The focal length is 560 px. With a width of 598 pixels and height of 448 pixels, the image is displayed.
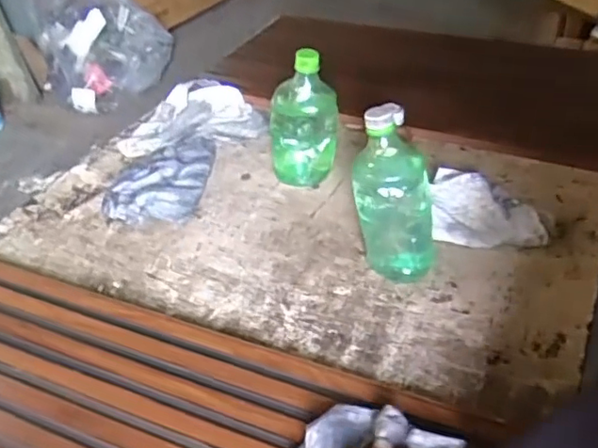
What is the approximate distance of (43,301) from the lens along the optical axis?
68.9 centimetres

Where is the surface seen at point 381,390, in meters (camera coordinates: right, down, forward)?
(0.081, 0.162, 0.546)

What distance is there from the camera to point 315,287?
679 millimetres

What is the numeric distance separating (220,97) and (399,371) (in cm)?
65.1

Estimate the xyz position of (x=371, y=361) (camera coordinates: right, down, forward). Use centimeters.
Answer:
(7.6, 14.5, 58.9)

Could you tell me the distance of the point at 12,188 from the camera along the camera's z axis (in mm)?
2456

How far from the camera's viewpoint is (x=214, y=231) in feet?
2.554

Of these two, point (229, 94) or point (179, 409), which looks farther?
point (229, 94)

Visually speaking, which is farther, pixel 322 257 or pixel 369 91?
pixel 369 91

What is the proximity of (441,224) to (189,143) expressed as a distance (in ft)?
1.400

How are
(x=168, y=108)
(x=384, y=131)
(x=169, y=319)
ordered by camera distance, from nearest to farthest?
(x=384, y=131) → (x=169, y=319) → (x=168, y=108)

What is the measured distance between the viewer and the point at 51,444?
543 mm

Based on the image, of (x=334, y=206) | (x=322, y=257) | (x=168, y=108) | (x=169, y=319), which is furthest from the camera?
(x=168, y=108)

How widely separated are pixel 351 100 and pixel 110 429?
78.2cm

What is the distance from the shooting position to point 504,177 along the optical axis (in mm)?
814

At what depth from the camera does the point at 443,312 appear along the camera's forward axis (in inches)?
24.92

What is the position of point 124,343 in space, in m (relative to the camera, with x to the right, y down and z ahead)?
(-0.190, 0.130, 0.627)

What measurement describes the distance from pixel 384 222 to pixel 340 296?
0.103 meters

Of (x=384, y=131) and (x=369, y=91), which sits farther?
(x=369, y=91)

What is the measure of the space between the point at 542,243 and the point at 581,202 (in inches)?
4.68

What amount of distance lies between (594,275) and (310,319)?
1.129ft

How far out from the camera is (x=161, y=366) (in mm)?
599

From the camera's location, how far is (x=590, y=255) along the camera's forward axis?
0.675m
